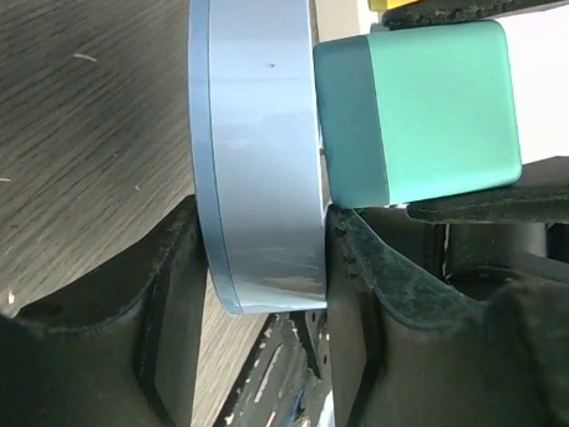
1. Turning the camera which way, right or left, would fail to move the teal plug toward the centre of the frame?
Left.
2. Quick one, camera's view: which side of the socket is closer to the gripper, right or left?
Left.
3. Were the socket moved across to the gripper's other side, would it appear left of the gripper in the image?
Yes.
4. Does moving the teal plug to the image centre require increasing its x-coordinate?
No.
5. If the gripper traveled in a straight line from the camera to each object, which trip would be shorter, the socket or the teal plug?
The teal plug.
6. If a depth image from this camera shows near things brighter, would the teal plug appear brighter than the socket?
Yes.
